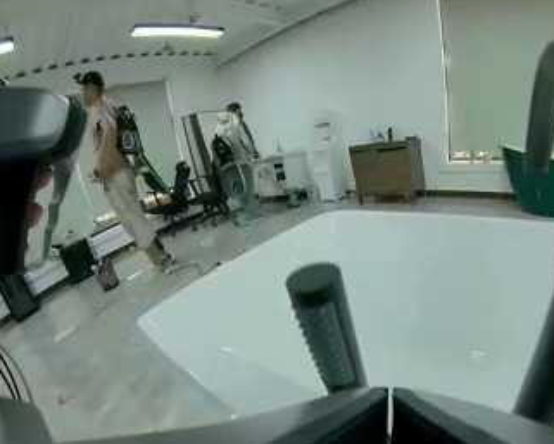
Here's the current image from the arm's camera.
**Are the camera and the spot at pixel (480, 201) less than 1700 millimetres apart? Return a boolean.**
False

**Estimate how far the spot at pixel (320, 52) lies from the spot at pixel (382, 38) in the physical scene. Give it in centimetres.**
About 102.0 centimetres apart.

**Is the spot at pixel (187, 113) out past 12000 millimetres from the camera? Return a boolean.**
False

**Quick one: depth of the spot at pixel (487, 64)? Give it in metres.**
It's 2.237 metres away.

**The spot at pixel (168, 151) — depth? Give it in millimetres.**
Depth: 4856 millimetres.

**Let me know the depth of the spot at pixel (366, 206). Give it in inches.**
It's 129.1 inches away.

